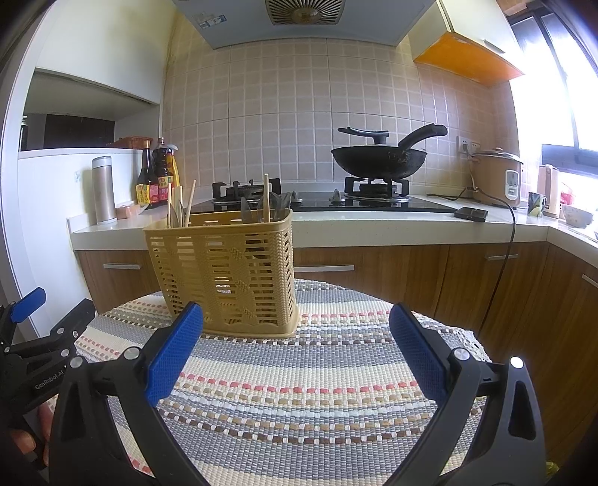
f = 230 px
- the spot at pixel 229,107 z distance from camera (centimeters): 86.5
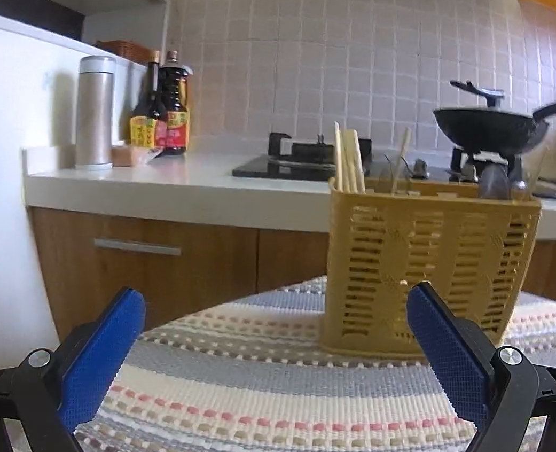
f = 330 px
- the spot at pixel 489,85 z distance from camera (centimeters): 85.7
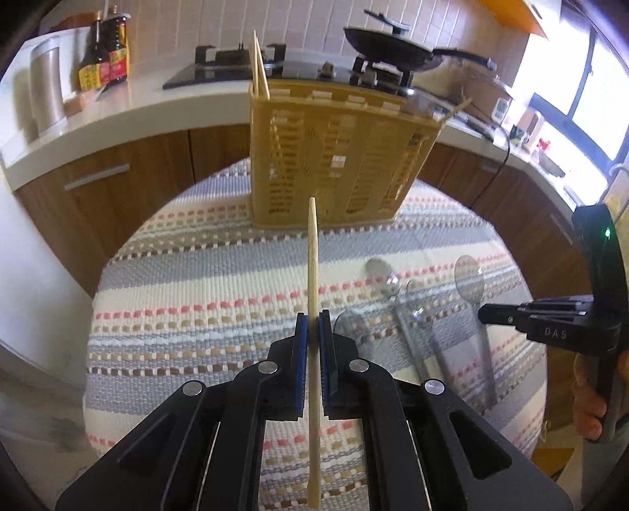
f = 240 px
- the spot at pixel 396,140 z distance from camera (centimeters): 19.7
